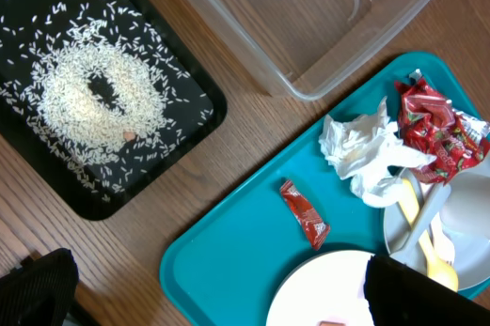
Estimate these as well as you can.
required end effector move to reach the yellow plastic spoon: Right: 26 centimeters, down: 21 centimeters, forward: 19 centimeters.
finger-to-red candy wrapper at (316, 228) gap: 28 centimeters.
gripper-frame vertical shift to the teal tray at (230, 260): You'd move 19 centimeters down.
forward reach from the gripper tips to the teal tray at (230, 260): 20 centimeters.
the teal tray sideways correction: Right: 1 centimeter.
